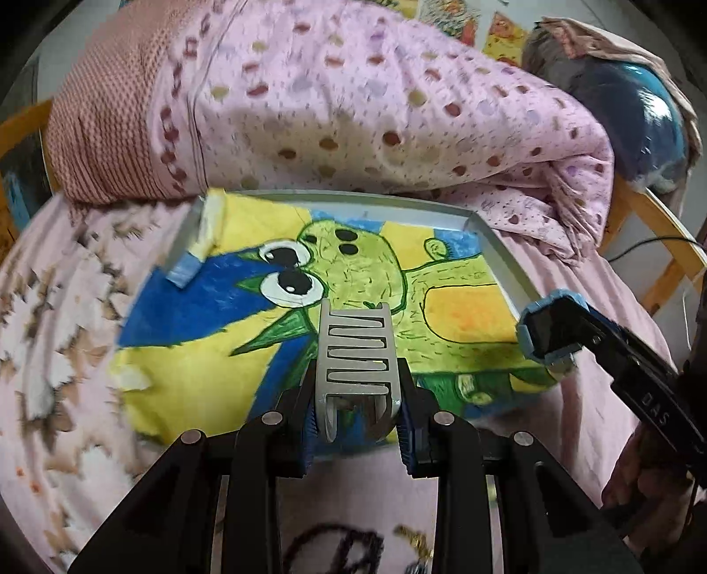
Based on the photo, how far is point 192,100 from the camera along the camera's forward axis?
6.63 inches

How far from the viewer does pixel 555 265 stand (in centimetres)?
35.1

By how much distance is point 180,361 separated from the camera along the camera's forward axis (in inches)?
6.19

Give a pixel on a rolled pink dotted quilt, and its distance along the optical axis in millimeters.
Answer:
(354, 102), 200 millimeters

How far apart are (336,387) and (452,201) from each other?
1.208 feet

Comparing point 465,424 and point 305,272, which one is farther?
point 305,272

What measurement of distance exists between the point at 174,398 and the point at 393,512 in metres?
0.15

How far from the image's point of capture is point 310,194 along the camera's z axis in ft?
0.91

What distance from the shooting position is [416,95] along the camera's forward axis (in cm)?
20.5

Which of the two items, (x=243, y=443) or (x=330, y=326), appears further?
(x=330, y=326)

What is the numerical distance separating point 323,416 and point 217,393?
0.355ft

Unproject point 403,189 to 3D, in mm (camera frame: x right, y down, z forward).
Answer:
(58, -130, 304)

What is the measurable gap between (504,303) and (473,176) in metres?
0.16

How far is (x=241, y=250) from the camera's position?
24.4cm

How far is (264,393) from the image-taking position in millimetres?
166

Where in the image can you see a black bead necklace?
(340, 554)

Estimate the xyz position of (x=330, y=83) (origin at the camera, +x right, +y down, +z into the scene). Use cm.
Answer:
(-2.2, -19.4, 18.9)

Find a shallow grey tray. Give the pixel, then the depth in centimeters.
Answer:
[499, 261], 29.6 centimeters

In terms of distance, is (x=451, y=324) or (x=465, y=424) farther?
(x=451, y=324)

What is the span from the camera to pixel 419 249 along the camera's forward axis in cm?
29.5

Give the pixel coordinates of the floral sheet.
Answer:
[53, 309]
